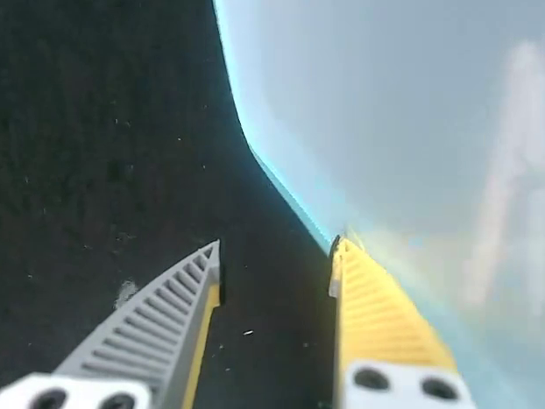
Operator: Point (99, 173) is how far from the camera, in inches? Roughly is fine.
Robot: about 8 in
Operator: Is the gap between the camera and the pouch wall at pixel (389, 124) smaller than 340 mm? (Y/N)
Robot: Y
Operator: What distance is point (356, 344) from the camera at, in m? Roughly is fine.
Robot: about 0.09 m
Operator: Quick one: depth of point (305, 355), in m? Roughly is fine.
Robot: about 0.22 m
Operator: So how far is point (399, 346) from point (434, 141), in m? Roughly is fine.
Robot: about 0.09 m
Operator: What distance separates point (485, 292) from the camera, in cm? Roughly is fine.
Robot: about 14 cm
